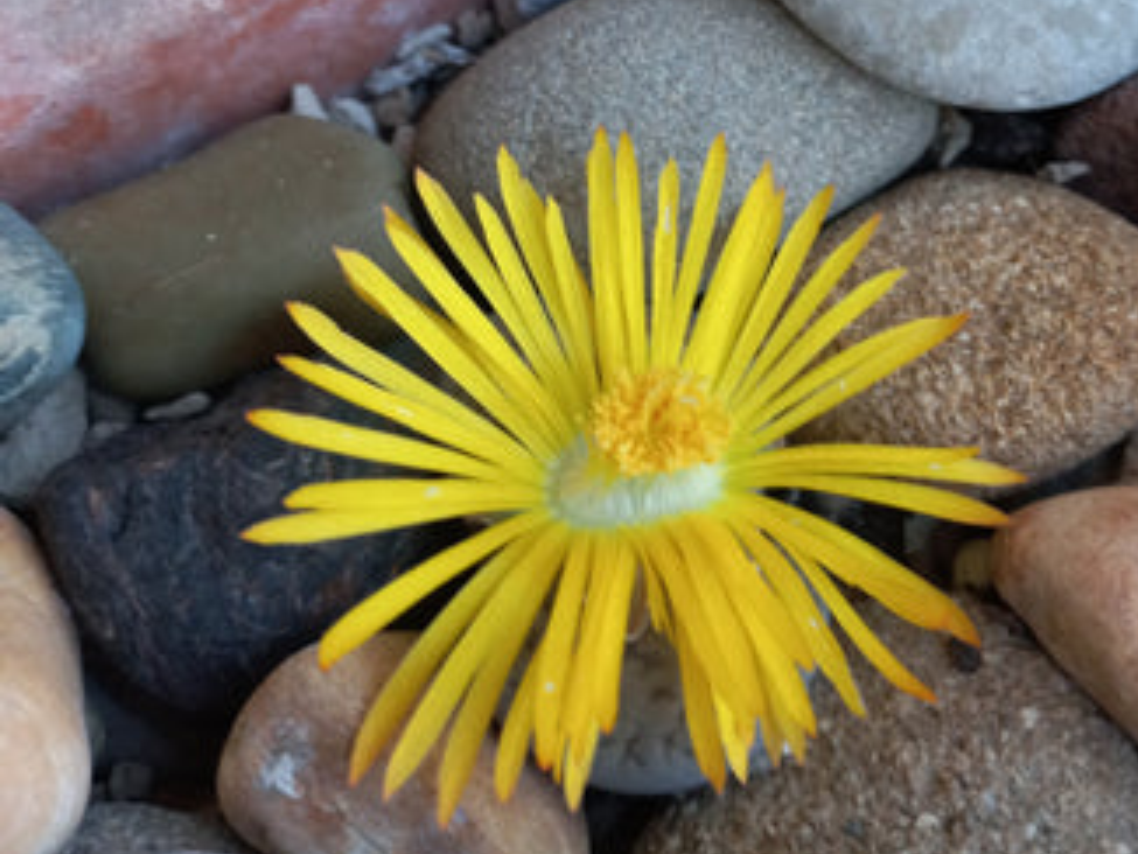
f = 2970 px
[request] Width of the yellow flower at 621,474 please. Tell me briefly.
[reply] To fit around the yellow flower at 621,474, the fingers should spread 1.6 inches.
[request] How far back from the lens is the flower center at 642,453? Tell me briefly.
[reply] The camera sees the flower center at 642,453 at a depth of 6.4 inches.
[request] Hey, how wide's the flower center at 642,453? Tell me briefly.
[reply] To grasp the flower center at 642,453, the gripper must open about 0.4 inches.
